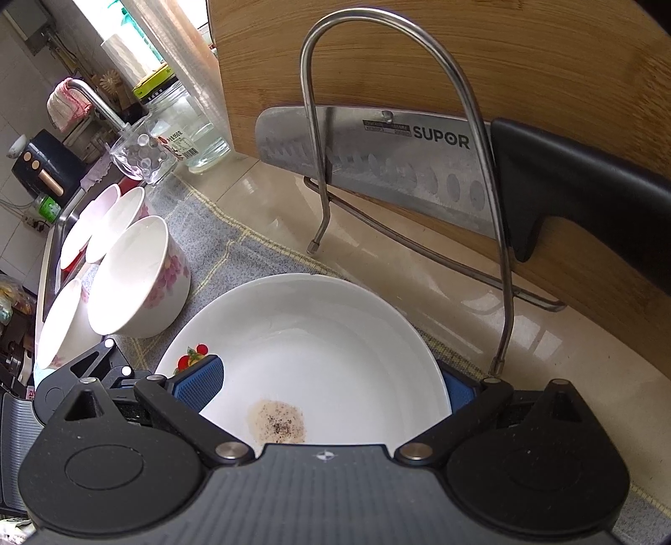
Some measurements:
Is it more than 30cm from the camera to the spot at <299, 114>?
No.
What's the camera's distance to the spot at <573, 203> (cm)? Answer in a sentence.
The image puts the spot at <573, 203> at a depth of 6.2cm.
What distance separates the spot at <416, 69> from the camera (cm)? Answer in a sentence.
The image puts the spot at <416, 69> at a depth of 8.5cm.
